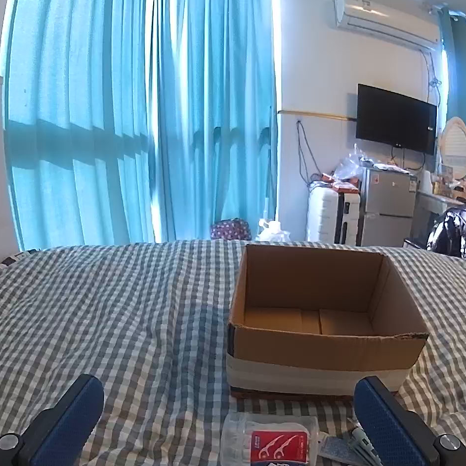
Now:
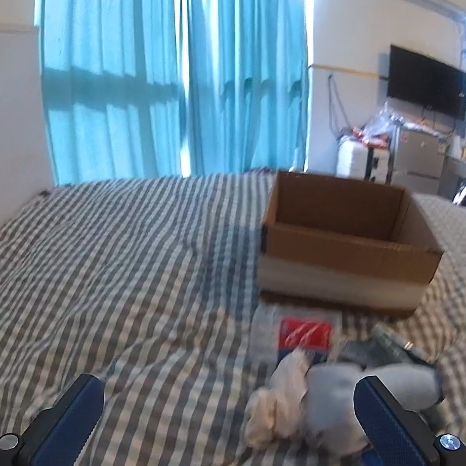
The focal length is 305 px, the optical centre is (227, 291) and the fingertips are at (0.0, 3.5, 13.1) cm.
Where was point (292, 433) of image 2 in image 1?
out of view
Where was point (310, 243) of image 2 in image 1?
[283, 343]
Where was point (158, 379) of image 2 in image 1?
out of view
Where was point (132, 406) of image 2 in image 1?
out of view
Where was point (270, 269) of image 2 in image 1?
[239, 369]
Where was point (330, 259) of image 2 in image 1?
[306, 357]
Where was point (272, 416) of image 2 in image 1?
out of view
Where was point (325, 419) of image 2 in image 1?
out of view
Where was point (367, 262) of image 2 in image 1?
[346, 356]
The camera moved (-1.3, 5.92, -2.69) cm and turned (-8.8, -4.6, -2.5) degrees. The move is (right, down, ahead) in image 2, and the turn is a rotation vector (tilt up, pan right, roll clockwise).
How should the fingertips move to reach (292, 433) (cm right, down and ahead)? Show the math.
Match in image 1: out of view, so can't triangulate
Depth by eye ≈ 21.9 cm
Right of the camera ≈ 5.1 cm
Down from the camera ≈ 11.2 cm
Offset = (right, down, depth) - fingertips = (5.1, 11.2, 21.9) - (0.0, 3.5, 13.1) = (5.1, 7.7, 8.8) cm
Between the fingers? no
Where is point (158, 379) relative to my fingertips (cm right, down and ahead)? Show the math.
Match in image 1: out of view, so can't triangulate
Depth by eye ≈ 26.6 cm
Right of the camera ≈ -6.3 cm
Down from the camera ≈ 8.1 cm
Offset = (right, down, depth) - fingertips = (-6.3, 8.1, 26.6) - (0.0, 3.5, 13.1) = (-6.3, 4.6, 13.5) cm
Between the fingers? no
